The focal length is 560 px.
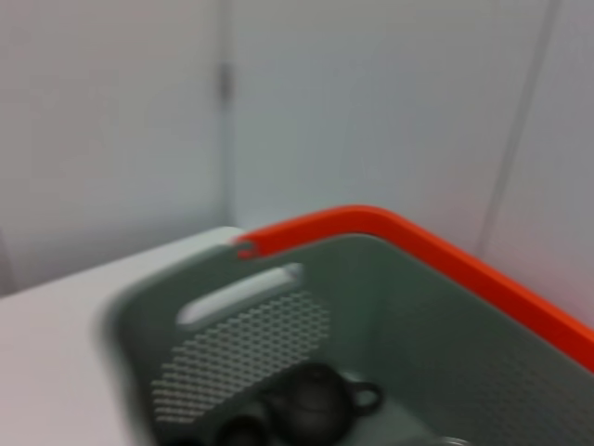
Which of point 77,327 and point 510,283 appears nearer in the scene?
point 510,283

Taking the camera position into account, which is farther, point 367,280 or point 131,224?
point 131,224

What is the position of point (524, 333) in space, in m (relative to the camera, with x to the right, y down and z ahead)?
(0.159, 0.077, 0.406)

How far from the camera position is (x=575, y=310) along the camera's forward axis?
433 millimetres

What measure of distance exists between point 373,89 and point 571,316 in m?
0.268

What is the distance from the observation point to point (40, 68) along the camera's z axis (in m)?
0.643

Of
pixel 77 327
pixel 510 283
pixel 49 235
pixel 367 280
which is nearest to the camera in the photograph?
pixel 510 283

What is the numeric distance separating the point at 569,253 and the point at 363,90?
24.6cm

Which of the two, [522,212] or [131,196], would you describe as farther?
[131,196]

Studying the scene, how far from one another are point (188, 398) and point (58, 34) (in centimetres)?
42.7

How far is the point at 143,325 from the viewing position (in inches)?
15.99

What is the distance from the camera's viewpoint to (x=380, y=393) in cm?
53.5

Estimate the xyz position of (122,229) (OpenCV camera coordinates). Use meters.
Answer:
(-0.254, 0.006, 0.792)

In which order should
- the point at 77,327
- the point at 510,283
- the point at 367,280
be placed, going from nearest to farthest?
the point at 510,283 < the point at 367,280 < the point at 77,327

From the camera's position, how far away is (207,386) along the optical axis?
1.598 ft

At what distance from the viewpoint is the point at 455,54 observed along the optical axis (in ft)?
1.524

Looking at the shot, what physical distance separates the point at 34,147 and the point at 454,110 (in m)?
0.499

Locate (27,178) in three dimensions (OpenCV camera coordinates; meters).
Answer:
(-0.341, -0.057, 0.704)

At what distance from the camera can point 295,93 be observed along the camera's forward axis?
2.072 ft

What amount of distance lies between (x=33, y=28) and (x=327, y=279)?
16.74 inches

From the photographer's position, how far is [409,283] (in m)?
0.483

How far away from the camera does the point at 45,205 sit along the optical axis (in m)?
0.732

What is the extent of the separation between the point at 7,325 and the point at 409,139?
1.569 feet
